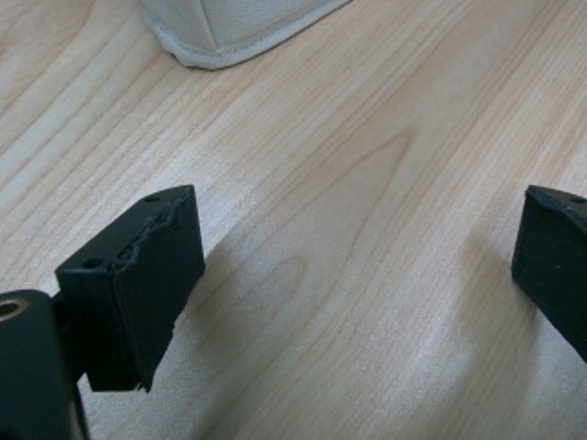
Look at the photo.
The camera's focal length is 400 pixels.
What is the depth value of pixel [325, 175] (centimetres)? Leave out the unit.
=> 11.3
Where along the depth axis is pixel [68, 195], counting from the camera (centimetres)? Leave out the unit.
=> 11.7
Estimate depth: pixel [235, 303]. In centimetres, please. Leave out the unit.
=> 10.0
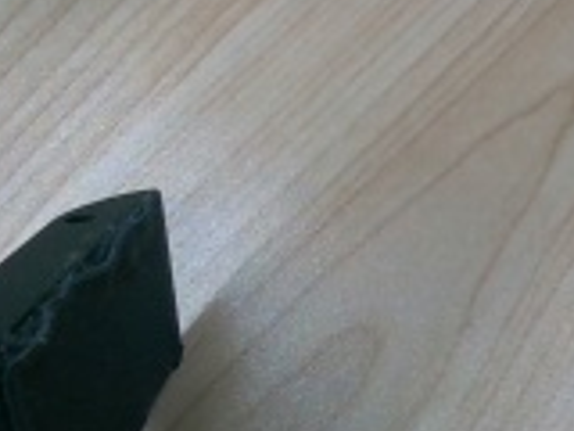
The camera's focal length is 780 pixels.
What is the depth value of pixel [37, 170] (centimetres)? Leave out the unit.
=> 12.2
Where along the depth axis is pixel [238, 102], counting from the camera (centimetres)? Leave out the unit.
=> 12.2
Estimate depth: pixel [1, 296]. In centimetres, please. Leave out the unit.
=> 7.3
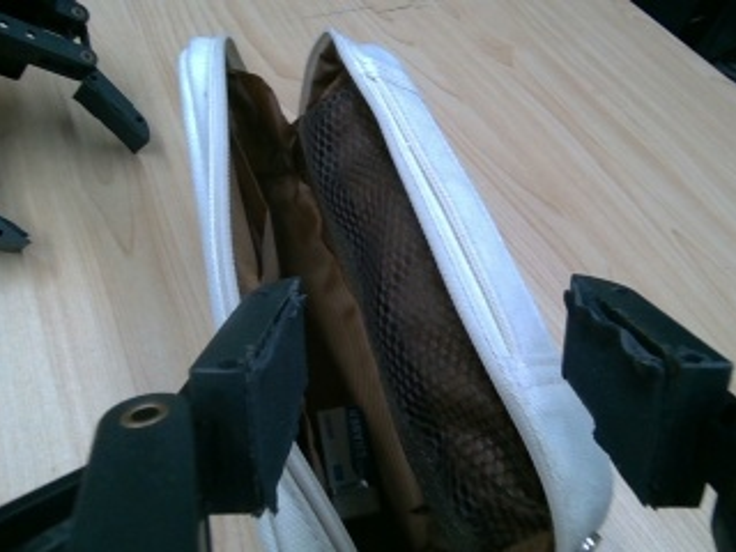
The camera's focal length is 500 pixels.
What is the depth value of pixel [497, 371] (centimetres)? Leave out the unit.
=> 12.3
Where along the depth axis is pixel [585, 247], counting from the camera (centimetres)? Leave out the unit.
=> 28.7
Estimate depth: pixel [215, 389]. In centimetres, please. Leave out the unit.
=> 6.8
